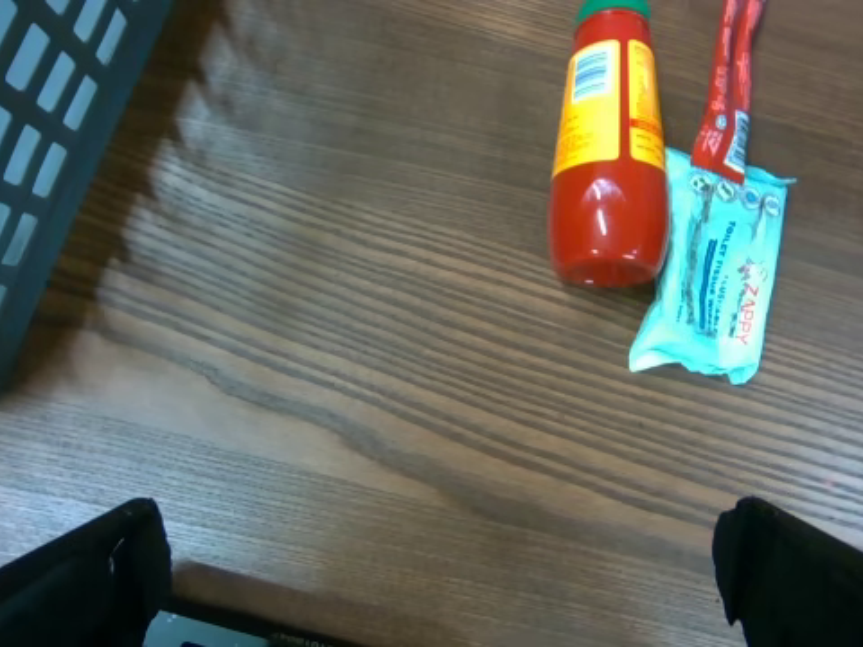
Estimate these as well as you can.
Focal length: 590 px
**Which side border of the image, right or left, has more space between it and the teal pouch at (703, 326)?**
left

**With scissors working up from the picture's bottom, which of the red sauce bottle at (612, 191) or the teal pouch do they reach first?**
the teal pouch

